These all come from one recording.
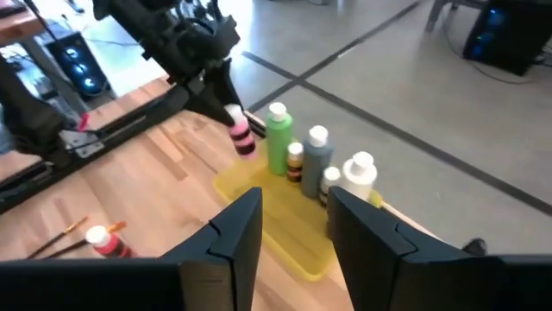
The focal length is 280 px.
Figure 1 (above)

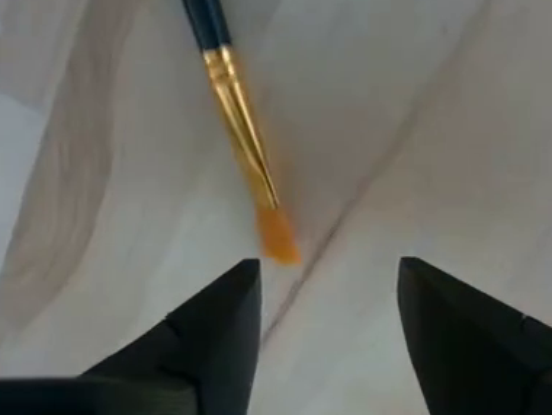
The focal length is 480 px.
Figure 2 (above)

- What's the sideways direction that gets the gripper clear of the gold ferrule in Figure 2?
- Right.
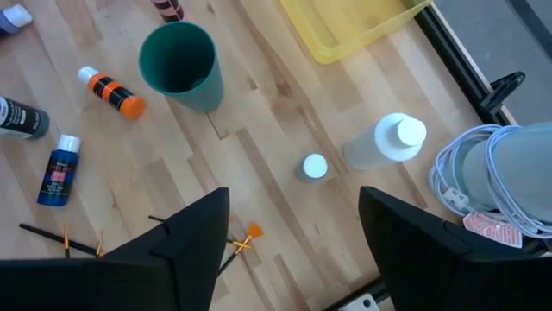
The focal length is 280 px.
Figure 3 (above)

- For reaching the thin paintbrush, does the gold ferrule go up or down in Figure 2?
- Down.
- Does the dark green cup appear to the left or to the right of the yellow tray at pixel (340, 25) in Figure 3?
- Left.
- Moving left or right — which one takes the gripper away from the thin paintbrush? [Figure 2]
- Right.
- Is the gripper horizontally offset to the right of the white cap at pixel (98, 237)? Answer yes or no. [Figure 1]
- Yes.
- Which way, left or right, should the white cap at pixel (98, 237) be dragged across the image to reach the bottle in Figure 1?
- Right.
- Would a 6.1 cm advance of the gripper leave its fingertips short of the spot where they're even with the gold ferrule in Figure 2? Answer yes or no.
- No.
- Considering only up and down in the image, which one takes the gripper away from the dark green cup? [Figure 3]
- Down.
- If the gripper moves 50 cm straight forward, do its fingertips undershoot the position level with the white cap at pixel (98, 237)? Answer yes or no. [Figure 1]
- No.
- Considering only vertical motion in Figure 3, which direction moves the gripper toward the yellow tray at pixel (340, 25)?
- Up.
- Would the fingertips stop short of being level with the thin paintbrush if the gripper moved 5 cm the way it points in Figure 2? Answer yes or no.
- No.
